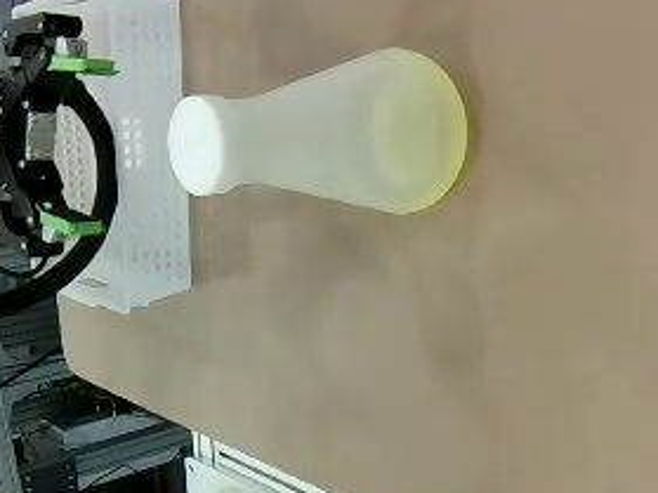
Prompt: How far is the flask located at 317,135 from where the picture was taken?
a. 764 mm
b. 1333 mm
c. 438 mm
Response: c

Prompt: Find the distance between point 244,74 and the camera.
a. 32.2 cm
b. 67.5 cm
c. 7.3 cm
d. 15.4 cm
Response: b

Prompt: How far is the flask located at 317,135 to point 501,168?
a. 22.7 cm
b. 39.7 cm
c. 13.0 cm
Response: c

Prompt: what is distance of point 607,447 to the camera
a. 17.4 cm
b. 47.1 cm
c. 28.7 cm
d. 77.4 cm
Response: b

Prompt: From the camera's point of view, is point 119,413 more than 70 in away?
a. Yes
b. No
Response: a

